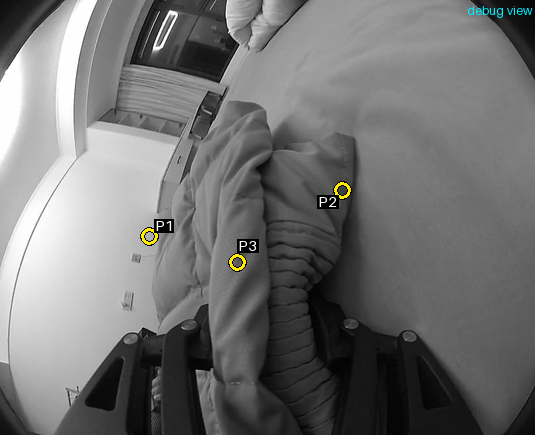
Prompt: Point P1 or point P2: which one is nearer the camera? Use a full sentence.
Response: In the depth comparison of point P1 and point P2, the closer one is point P2.

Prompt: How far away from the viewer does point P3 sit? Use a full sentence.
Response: The range from the camera to point P3 is 74 mm.

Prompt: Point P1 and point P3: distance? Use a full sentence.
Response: The actual distance between point P1 and point P3 is close to 2206 mm.

